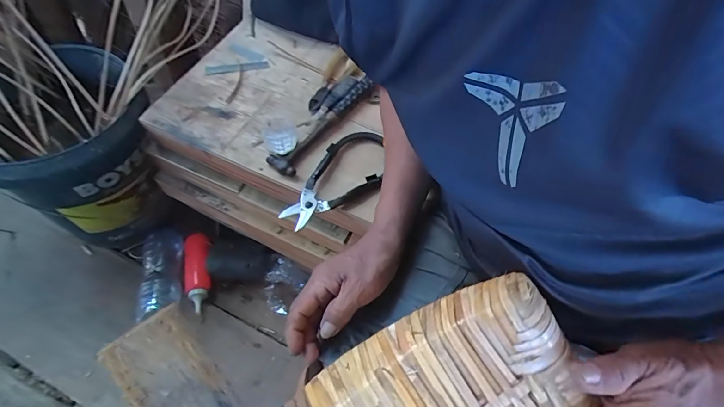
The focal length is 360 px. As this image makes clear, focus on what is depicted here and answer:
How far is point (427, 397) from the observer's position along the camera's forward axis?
264mm

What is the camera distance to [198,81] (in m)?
0.678

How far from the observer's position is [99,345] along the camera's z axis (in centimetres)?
72.7

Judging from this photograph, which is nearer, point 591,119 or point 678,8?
point 678,8

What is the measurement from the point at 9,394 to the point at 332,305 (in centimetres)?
74.3

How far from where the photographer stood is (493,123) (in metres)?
0.229

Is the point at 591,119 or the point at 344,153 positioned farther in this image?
the point at 344,153

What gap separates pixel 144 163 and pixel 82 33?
77.7cm

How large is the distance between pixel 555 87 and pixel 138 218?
82.0cm

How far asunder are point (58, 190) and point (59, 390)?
39.7 centimetres

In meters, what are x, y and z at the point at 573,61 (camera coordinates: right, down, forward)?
(0.095, -0.064, 0.162)

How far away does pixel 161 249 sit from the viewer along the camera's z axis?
784 millimetres

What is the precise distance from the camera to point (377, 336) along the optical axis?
0.321 meters

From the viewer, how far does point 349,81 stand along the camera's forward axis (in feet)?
2.157

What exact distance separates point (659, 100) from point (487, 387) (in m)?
0.214

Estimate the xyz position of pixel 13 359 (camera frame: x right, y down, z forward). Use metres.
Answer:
(-0.681, 0.304, 0.706)

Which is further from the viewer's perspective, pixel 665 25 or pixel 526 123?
pixel 526 123

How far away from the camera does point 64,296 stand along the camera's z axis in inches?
30.38

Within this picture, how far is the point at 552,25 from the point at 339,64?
583 millimetres

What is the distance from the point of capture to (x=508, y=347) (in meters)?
0.263

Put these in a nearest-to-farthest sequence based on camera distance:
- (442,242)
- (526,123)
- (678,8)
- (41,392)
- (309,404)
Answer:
(678,8)
(526,123)
(309,404)
(442,242)
(41,392)

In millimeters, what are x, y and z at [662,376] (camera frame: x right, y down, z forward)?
(196, 113, 237)

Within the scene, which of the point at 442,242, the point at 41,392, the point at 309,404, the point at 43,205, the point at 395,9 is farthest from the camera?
the point at 41,392
